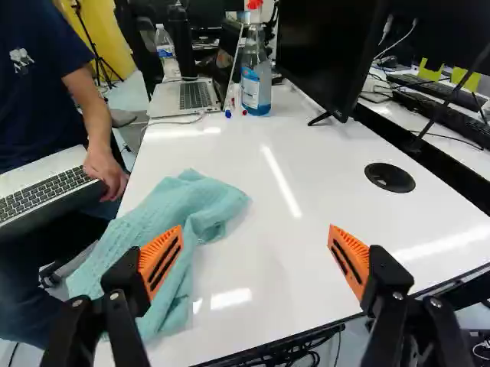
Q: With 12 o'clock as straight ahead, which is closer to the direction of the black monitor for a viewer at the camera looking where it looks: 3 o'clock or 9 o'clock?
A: 3 o'clock
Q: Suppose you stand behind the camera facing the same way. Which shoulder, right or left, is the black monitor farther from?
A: left
